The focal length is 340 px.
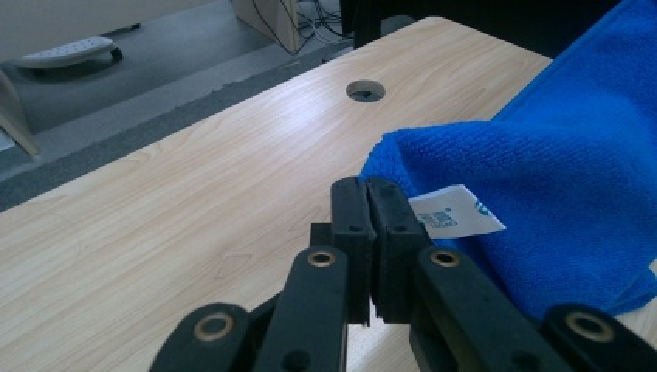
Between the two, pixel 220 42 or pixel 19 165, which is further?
pixel 220 42

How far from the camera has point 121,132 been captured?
4.148 feet

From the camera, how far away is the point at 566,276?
0.584 ft

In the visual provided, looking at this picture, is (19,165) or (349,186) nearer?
(349,186)

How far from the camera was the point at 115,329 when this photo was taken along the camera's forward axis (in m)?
0.236

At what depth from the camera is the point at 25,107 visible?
137.5cm

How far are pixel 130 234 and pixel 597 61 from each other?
1.203 feet

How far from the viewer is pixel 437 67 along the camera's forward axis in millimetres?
457

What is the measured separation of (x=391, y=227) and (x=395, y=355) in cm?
17.9

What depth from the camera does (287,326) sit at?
0.054 metres

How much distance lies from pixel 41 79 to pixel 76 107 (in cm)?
32.1

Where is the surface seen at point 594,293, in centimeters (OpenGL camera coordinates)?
(14.3, -5.8, -17.9)

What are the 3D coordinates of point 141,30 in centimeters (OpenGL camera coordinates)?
(-100.9, 84.0, -179.8)

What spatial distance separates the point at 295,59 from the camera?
1.595 m

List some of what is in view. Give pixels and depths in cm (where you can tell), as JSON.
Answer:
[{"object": "cloth", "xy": [560, 186]}, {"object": "white label", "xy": [453, 211], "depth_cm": 12.1}]

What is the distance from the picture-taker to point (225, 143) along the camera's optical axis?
1.185 ft

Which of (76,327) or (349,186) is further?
(76,327)
